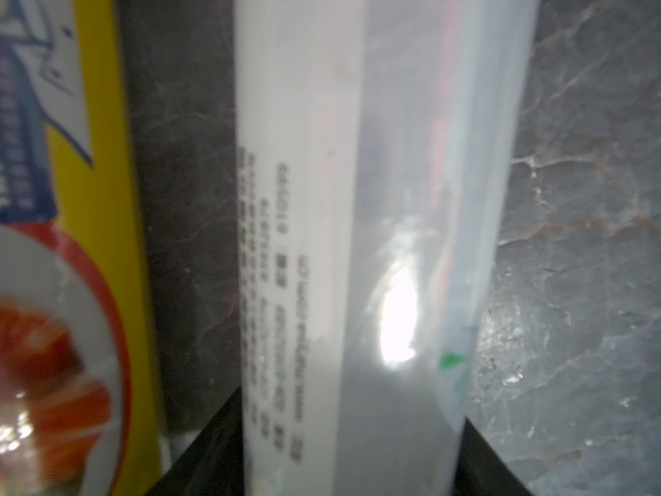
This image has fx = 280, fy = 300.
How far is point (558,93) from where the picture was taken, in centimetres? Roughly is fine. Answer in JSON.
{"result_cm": 8}
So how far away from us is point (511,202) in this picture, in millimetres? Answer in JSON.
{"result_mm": 83}
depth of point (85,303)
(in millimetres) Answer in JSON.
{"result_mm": 56}
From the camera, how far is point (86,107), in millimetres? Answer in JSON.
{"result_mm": 53}
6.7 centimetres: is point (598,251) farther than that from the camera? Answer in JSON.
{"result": true}
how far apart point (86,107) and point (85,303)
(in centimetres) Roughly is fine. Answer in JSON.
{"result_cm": 4}
